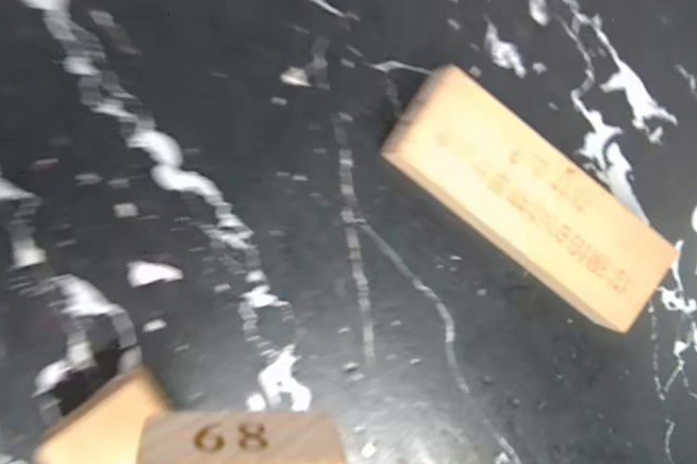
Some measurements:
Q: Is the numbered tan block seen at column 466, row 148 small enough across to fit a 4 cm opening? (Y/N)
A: Y.
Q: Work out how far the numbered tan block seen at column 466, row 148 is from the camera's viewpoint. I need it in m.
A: About 0.176 m.
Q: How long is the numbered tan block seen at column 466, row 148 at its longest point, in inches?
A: About 3.1 in.
